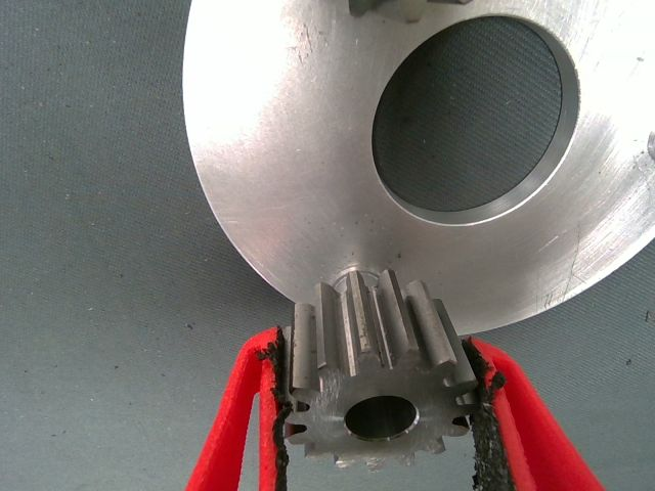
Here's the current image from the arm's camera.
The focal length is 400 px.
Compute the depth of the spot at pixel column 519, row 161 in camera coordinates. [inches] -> 4.1
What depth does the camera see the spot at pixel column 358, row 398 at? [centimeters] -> 7.7
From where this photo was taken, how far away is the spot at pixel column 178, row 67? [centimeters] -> 9.0
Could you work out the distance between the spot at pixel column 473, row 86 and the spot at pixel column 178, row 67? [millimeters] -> 69
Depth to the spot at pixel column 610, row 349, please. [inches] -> 5.9
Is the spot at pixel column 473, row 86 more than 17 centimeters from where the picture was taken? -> No
